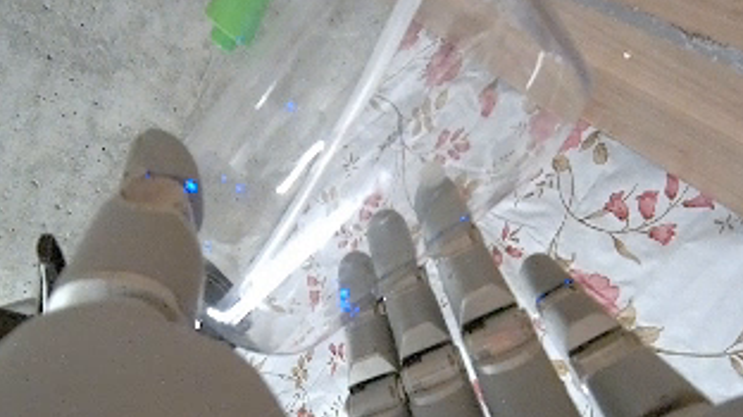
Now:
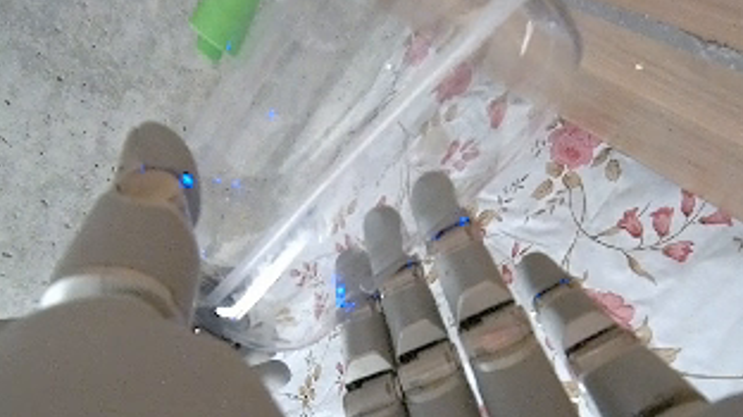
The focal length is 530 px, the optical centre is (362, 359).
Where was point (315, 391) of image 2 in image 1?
[308, 372]
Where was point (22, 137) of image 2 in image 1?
[11, 116]
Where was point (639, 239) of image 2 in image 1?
[625, 222]
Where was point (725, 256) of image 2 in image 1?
[706, 238]
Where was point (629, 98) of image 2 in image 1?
[618, 85]
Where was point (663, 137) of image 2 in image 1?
[649, 122]
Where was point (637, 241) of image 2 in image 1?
[622, 224]
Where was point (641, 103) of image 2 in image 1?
[629, 90]
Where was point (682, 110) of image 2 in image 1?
[667, 98]
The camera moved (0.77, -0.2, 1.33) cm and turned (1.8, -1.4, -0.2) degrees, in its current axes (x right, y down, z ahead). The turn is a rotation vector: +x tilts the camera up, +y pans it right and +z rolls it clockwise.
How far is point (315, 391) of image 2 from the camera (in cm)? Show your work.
In image 1: (308, 372)
Lens distortion: small
Corrected for the turn = (308, 372) rotated by (-1.8, 1.4, 0.2) degrees = (321, 388)
Shift in x = 321 - 315 = 6 px, too small to triangulate
Depth by eye ≈ 81.6 cm
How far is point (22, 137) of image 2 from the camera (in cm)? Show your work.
In image 1: (11, 116)
Lens distortion: small, but non-square pixels can throw off triangulation
Depth by eye ≈ 68.9 cm
